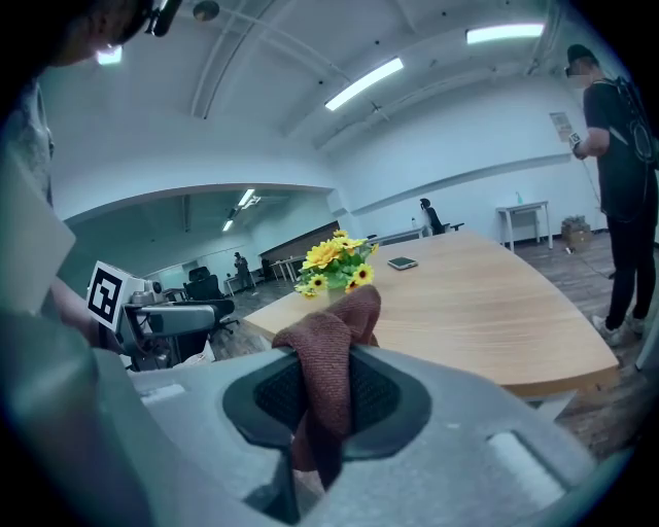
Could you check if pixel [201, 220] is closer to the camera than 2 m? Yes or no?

no

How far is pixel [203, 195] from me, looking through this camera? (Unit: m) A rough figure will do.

approximately 3.39 m

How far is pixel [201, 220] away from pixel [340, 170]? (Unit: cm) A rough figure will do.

approximately 546 cm

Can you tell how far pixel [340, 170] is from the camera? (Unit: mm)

approximately 3420 mm

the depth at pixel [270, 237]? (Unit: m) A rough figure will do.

approximately 5.97 m

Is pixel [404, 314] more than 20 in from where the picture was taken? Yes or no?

no

